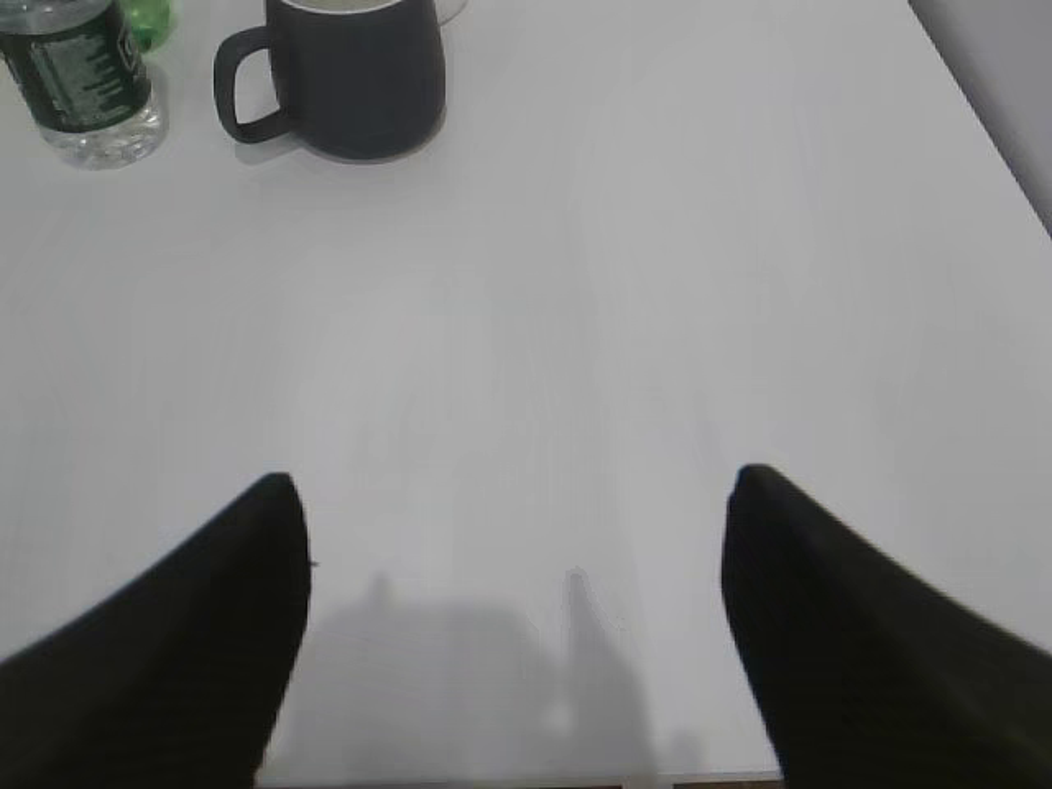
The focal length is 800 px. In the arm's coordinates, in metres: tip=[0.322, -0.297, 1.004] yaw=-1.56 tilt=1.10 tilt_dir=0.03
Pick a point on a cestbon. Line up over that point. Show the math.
Cestbon: at (79, 91)
Spot straight below the gripper: (535, 786)
Offset right in the picture: about -0.204 m
Offset up in the picture: about 0.283 m
Picture right, in the arm's axes = (cos(yaw), sin(yaw)) = (cos(-1.56), sin(-1.56)) = (0.011, -1.000)
Picture up, in the arm's axes = (-sin(yaw), cos(yaw)) = (1.000, 0.011)
Move = offset right * picture right + offset up * picture up = -0.204 * (0.011, -1.000) + 0.283 * (1.000, 0.011) = (0.281, 0.207) m
New position = tip + move = (0.322, -0.297) + (0.281, 0.207) = (0.603, -0.090) m
Distance to move = sqrt(0.281^2 + 0.207^2) = 0.349 m
Already lined up (within 0.02 m)? 0.349 >= 0.02, so no
